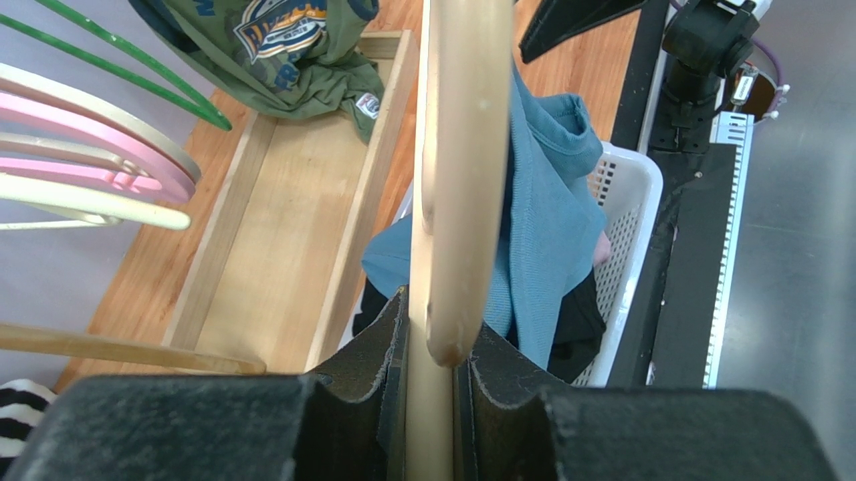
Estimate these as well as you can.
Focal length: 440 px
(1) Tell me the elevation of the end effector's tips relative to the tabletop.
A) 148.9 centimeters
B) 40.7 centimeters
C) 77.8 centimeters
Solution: B
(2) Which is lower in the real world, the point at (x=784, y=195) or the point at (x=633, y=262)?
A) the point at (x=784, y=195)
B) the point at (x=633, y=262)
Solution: A
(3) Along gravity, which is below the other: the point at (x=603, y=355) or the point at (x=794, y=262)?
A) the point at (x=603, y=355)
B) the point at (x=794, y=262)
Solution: B
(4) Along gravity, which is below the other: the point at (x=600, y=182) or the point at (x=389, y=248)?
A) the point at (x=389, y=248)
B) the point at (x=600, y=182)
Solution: B
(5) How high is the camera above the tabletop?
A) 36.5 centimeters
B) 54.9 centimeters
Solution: B
